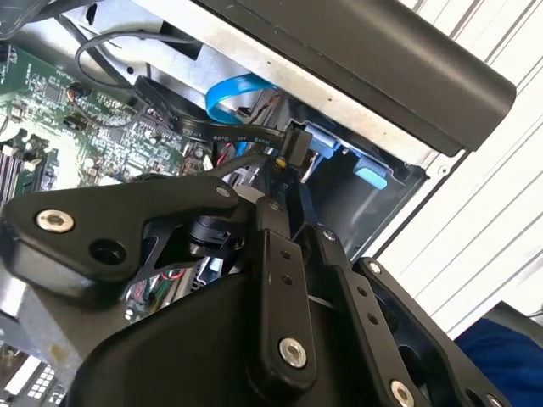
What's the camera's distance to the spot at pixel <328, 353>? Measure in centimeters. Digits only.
7.9
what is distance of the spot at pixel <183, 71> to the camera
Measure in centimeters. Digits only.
19.9
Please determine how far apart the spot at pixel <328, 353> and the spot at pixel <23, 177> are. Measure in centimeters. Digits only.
32.7
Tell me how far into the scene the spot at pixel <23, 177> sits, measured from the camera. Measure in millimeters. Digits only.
299
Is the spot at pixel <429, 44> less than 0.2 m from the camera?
yes
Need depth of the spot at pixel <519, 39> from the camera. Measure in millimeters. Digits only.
268
